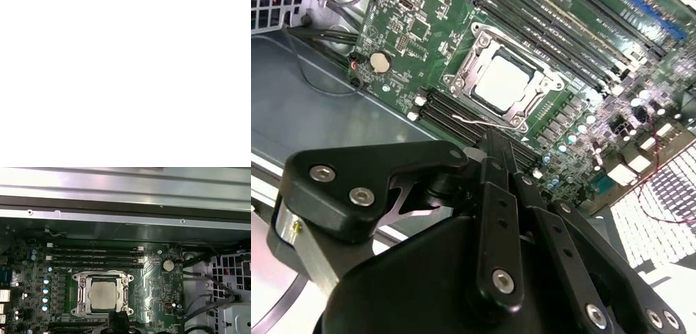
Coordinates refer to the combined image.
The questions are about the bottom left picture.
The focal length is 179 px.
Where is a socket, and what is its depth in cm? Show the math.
Pixel: (81, 293)
Edges: (77, 294), (128, 294)
Apparent size = 128 - 77 = 51 px
Physical size ≈ 8.3 cm
Distance from the camera = focal length × physical size / apparent size = 179 × 8.3 / 51 = 29.1 cm
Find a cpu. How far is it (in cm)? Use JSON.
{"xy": [103, 294], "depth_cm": 29.0}
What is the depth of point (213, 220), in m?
0.17
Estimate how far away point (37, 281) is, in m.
0.29
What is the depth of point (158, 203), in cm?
35.5
